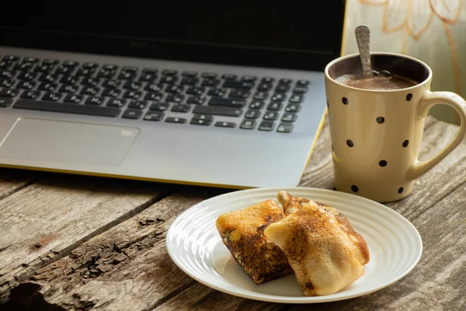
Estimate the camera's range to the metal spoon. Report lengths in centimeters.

80.4

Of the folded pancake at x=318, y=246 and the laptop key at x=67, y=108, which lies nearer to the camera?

folded pancake

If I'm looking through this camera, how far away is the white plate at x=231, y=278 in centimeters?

70.5

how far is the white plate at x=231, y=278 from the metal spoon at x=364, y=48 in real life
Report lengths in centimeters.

23.2

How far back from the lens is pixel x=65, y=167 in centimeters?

85.8

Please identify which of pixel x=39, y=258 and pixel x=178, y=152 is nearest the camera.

pixel x=39, y=258

